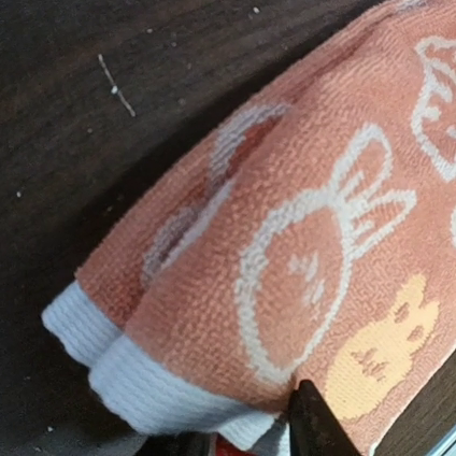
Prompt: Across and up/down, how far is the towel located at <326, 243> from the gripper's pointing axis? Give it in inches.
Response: 0.7in to the right, then 1.8in up

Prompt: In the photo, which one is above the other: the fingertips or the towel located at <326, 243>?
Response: the towel located at <326, 243>

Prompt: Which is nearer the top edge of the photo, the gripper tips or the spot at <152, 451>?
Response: the gripper tips

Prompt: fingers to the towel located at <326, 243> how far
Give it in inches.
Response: 1.9in

